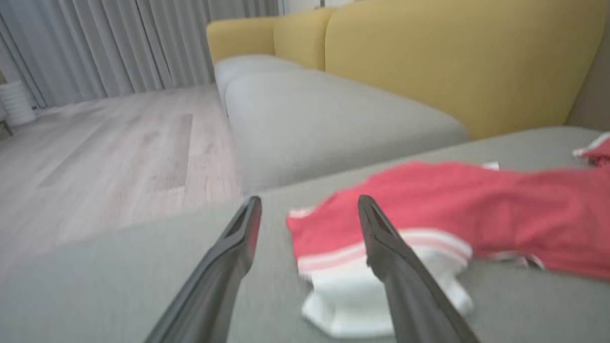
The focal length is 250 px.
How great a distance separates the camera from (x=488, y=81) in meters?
0.61

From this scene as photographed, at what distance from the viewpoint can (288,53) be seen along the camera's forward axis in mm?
2074

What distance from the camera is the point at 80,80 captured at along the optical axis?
281.8 centimetres

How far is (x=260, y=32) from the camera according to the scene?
2443mm

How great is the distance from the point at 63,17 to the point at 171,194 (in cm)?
303.8

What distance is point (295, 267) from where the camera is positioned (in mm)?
217

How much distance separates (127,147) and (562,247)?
186.8 cm

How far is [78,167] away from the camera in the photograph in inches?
51.23

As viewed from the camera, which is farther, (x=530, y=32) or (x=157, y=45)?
(x=157, y=45)

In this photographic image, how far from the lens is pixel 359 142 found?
0.54 m

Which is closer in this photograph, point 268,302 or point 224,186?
point 268,302

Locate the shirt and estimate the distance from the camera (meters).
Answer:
(489,209), 0.199 meters

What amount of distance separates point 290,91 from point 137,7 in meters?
2.98

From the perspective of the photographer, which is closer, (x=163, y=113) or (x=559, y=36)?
(x=559, y=36)

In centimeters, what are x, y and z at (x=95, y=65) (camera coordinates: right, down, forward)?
(-240.7, -122.6, 281.8)

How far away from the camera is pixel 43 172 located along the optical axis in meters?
1.29

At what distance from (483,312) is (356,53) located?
47.07 inches

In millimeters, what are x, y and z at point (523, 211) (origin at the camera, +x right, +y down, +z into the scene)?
(187, 34, 199)
